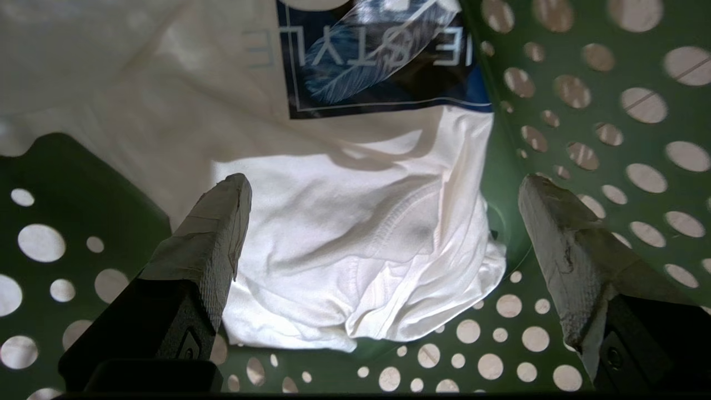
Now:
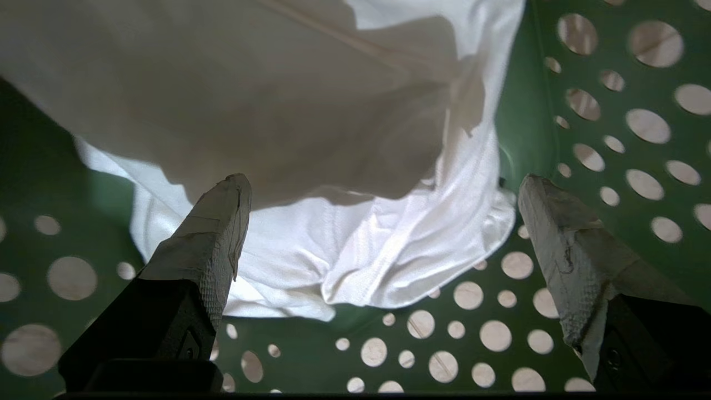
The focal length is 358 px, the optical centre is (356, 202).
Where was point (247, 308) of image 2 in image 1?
[286, 341]
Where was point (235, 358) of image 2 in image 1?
[278, 383]
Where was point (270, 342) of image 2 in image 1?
[303, 369]
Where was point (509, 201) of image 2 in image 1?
[500, 252]
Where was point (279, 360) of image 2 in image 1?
[310, 384]
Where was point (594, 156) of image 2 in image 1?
hidden
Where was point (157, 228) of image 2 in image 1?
hidden
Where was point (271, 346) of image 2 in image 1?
[304, 373]
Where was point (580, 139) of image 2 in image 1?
hidden
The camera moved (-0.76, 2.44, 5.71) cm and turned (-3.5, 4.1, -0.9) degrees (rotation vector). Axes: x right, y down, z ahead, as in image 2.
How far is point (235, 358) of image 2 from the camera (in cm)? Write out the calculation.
Match in image 1: (278, 383)
Lens distortion: small
With the camera's turn undone = (278, 383) rotated by (3.5, -4.1, 0.9) degrees = (251, 358)
Parallax in x = 251 − 235 = 16 px
Pixels from centre = 251 − 356 = -105 px
Depth = (focal length × move right − pixels from centre × move ahead) / parallax = (358 × (-0.76) − (-105) × 5.71) / 16 = (-272.08 − (-599.55)) / 16 = 327.47 / 16 = 20.5 cm
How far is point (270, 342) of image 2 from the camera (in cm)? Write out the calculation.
Match in image 1: (303, 369)
Lens distortion: small
With the camera's turn undone = (303, 369) rotated by (3.5, -4.1, 0.9) degrees = (276, 344)
Parallax in x = 276 − 270 = 6 px, too small to triangulate
Depth by eye ≈ 23.3 cm
